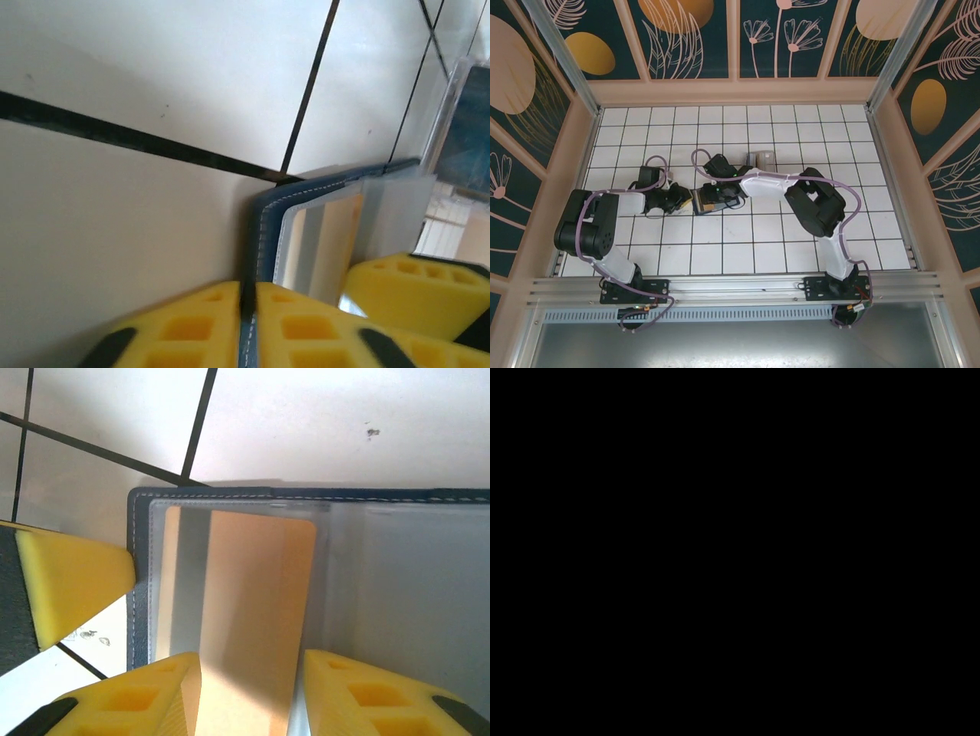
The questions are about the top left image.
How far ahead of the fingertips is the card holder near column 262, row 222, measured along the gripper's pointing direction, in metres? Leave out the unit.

0.006

